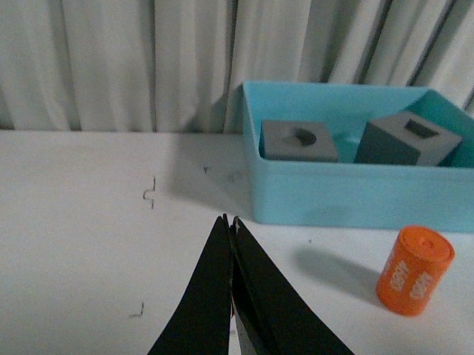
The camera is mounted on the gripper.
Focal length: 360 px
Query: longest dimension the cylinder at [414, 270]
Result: 9cm.
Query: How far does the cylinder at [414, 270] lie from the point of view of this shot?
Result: 32cm.
